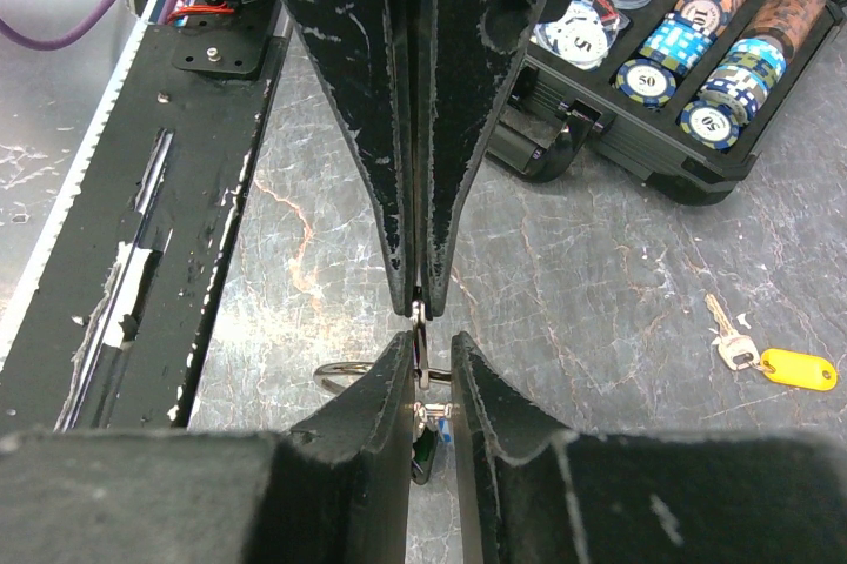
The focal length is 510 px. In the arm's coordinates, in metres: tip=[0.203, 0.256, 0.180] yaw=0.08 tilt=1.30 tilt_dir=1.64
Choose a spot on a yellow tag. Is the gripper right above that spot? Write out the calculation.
Yellow tag: pixel (794, 369)
Spot straight below the gripper: (421, 424)
Gap right in the image ≈ 0.236 m
Gap up in the image ≈ 0.034 m
Image right, in the arm's axes = (cos(yaw), sin(yaw)) = (cos(0.08), sin(0.08)) = (0.997, 0.080)
Image up, in the arm's axes = (-sin(yaw), cos(yaw)) = (-0.080, 0.997)
Move = gap right × image right + gap up × image up = 0.236 × (0.997, 0.080) + 0.034 × (-0.080, 0.997) = (0.233, 0.053) m
Target = tip + move = (0.203, 0.256) + (0.233, 0.053) = (0.436, 0.309) m
Distance to move = √(0.233² + 0.053²) = 0.239 m
Lined up (within 0.02 m)? 0.239 ≥ 0.02, so no
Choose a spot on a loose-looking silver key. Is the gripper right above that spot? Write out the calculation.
Loose-looking silver key: pixel (735, 346)
Spot straight below the gripper: (421, 424)
Gap right in the image ≈ 0.205 m
Gap up in the image ≈ 0.051 m
Image right, in the arm's axes = (cos(yaw), sin(yaw)) = (cos(0.08), sin(0.08)) = (0.997, 0.080)
Image up, in the arm's axes = (-sin(yaw), cos(yaw)) = (-0.080, 0.997)
Move = gap right × image right + gap up × image up = 0.205 × (0.997, 0.080) + 0.051 × (-0.080, 0.997) = (0.200, 0.067) m
Target = tip + move = (0.203, 0.256) + (0.200, 0.067) = (0.403, 0.323) m
Distance to move = √(0.200² + 0.067²) = 0.211 m
Lined up (within 0.02 m)? 0.211 ≥ 0.02, so no
